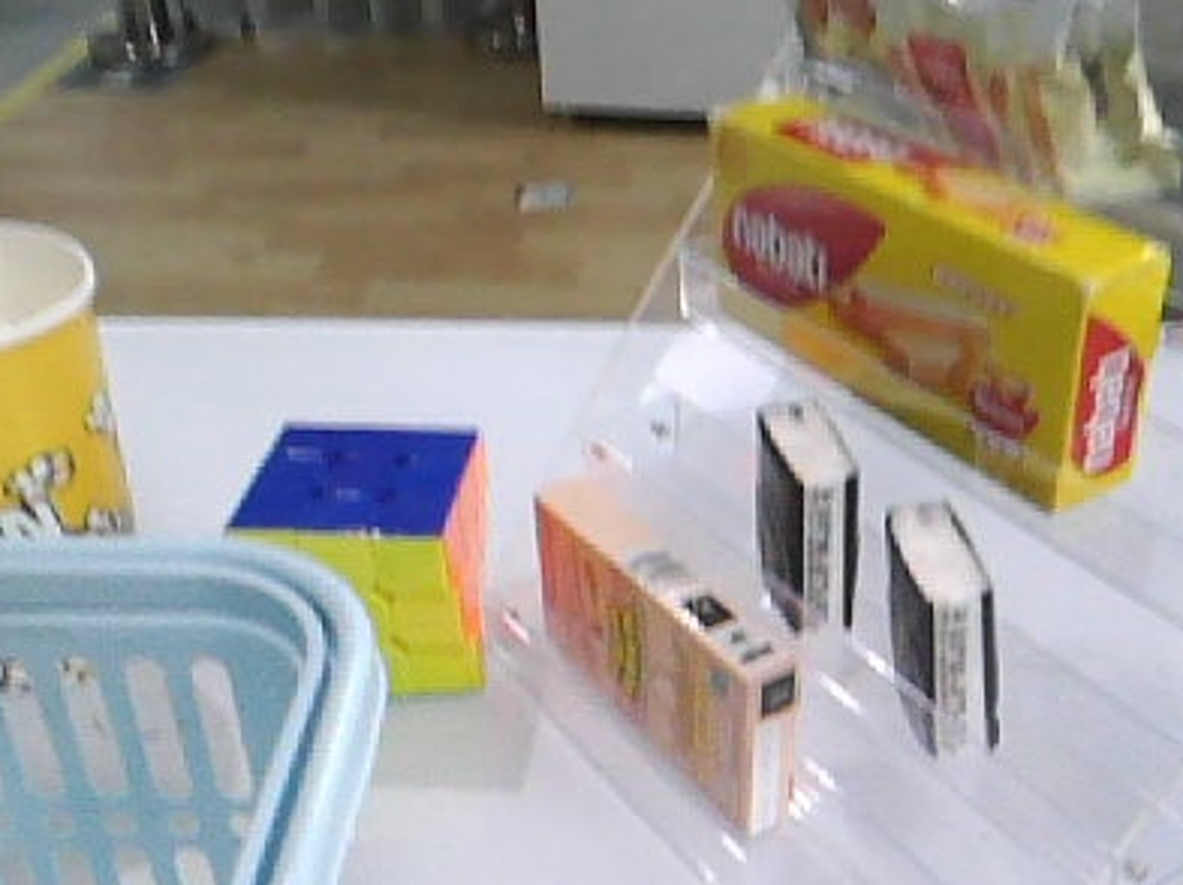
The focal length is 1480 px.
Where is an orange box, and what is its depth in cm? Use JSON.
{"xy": [982, 308], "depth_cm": 48.4}
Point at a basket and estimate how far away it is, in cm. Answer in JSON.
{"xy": [52, 781], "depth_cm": 44.9}
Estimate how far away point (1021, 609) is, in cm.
70.0
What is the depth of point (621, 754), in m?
0.617
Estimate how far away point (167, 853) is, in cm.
46.5
